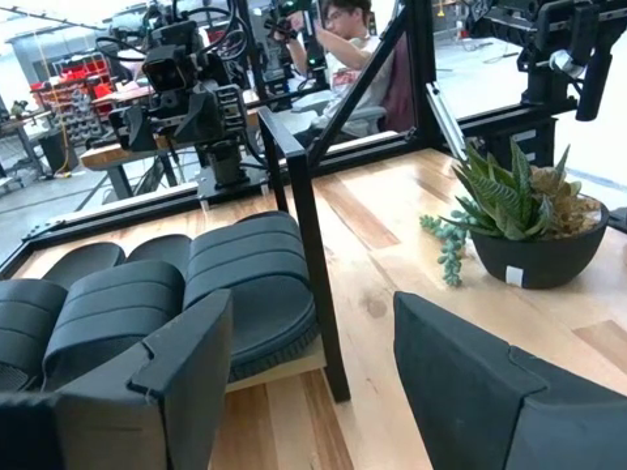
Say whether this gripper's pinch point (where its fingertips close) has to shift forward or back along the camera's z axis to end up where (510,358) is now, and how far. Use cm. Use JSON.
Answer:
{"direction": "back", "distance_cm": 3.9}

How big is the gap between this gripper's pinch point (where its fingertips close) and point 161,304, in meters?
0.198

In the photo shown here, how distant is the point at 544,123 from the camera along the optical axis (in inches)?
33.41

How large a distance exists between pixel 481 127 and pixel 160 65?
1.909ft

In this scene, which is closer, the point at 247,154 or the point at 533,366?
the point at 533,366

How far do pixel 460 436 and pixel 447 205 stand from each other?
1.670 feet

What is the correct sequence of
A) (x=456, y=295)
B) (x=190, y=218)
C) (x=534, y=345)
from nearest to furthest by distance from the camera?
1. (x=534, y=345)
2. (x=456, y=295)
3. (x=190, y=218)

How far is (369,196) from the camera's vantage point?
636 mm

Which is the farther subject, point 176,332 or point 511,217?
point 511,217

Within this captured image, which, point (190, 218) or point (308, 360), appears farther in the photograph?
point (190, 218)

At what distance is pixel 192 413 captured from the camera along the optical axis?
7.1cm

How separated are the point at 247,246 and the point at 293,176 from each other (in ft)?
0.298

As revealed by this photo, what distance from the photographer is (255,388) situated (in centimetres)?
32.7

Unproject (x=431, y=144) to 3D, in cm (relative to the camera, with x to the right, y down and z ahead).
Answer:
(21.2, -16.4, 78.3)

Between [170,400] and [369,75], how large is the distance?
2.376 ft

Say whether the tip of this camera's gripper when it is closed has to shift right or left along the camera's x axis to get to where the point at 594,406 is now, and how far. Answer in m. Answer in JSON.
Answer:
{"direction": "right", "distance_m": 0.029}

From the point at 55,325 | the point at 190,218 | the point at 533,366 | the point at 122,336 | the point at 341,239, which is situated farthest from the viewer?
the point at 190,218

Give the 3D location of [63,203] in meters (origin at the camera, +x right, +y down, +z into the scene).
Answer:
(-2.597, -0.333, 4.191)

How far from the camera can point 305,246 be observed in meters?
0.243

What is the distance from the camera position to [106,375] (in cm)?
6.1

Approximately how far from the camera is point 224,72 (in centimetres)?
56.0

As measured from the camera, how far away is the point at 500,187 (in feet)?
1.078

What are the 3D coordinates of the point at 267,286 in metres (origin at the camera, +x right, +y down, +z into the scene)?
(-0.031, 0.034, 0.274)

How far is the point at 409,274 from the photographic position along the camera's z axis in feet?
1.416

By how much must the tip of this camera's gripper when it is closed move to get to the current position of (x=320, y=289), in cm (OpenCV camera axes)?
(0.2, 1.2, 14.6)

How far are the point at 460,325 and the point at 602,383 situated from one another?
26.1cm

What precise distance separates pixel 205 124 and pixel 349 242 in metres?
0.233
